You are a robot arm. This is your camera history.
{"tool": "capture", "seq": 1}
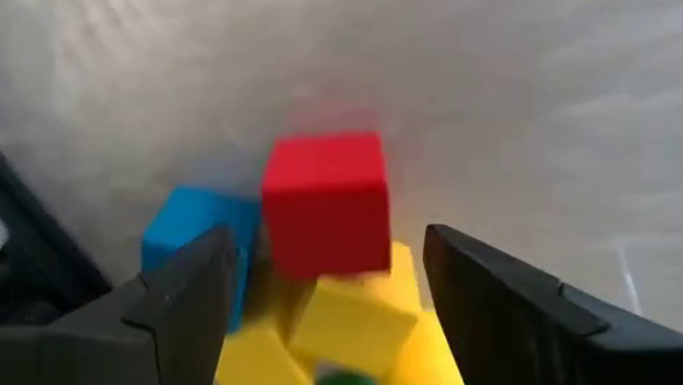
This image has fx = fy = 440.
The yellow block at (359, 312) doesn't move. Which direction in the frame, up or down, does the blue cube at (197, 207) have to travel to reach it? down
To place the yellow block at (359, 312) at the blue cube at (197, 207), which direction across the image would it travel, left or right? left
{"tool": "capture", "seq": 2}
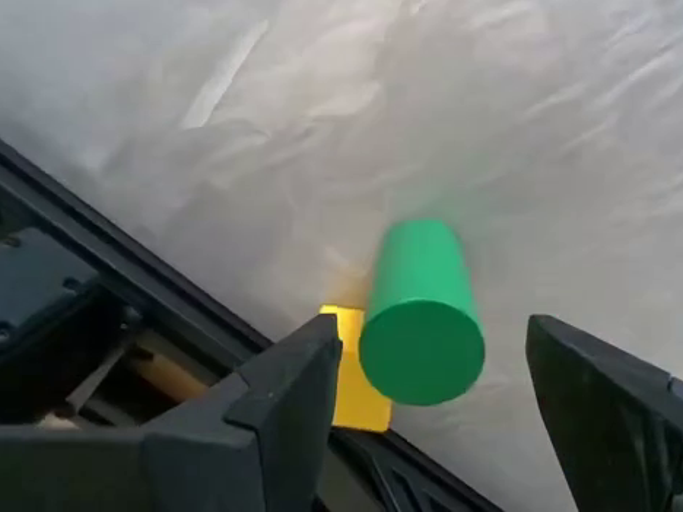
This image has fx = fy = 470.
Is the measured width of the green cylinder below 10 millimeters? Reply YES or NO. NO
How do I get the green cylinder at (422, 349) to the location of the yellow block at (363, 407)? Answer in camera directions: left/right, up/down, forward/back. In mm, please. 15 millimeters left, 29 millimeters down, 46 millimeters forward
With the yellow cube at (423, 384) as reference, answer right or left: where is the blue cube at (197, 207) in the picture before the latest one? left
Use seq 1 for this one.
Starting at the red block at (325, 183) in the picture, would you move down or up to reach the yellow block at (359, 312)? down
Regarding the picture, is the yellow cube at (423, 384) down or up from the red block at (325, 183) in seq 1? down
